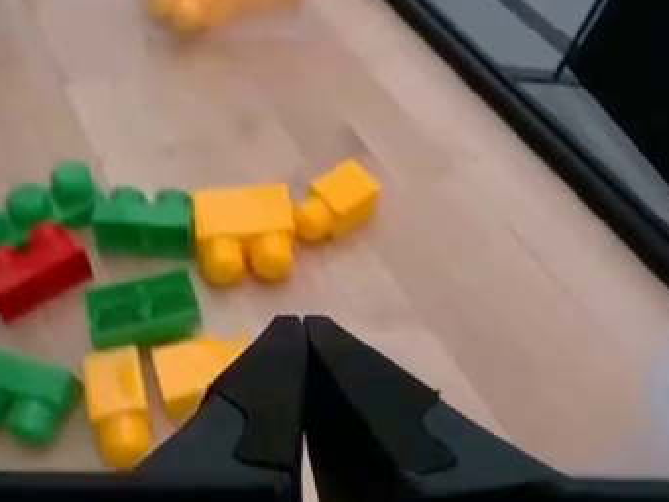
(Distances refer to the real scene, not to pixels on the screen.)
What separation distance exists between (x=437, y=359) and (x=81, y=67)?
0.364 meters

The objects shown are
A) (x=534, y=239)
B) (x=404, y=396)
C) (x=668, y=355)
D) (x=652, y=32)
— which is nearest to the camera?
(x=404, y=396)

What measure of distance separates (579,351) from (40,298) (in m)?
0.336

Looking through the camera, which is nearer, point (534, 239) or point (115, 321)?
point (115, 321)

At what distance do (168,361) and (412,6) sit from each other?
1.280ft

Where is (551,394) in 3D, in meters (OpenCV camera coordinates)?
(0.126, 0.084, 0.399)

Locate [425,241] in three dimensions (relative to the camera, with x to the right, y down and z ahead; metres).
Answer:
(0.060, -0.007, 0.448)

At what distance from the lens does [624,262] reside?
1.503 ft

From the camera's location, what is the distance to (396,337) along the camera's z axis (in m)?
0.406

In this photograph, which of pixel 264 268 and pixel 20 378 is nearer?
pixel 20 378

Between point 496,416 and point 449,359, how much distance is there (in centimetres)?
4.1

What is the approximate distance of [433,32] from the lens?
1.823 ft

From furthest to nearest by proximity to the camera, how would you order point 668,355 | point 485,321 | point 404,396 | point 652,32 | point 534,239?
1. point 652,32
2. point 534,239
3. point 485,321
4. point 668,355
5. point 404,396

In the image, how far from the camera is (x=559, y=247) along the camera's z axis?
459 millimetres

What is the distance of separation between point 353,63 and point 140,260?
0.254 metres

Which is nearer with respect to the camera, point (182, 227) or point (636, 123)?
point (182, 227)

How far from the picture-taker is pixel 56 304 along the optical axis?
1.265 feet

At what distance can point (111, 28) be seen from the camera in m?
0.533

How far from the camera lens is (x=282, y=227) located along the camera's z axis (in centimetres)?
40.1

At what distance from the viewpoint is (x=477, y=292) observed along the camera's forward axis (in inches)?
16.99

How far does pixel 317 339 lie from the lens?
94mm

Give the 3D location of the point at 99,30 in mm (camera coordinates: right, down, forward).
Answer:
(-208, -195, 532)

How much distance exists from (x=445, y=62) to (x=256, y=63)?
0.161 meters
